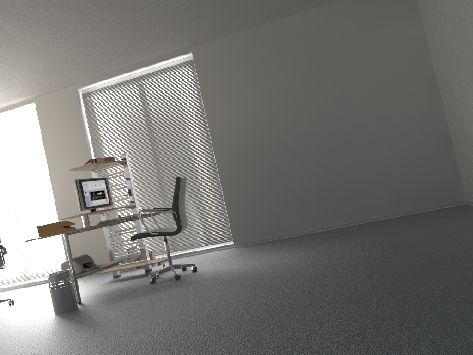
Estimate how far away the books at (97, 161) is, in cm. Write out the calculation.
Endpoints: (83, 164), (115, 160)
Physical size ~ 40.3 cm
Size in the image = sqrt((115 - 83)**2 + (164 - 160)**2) = 32 px
Focal length ~ 410 px
Depth = focal length * physical size / size in the image = 410 * 40.3 / 32 = 516.3 cm
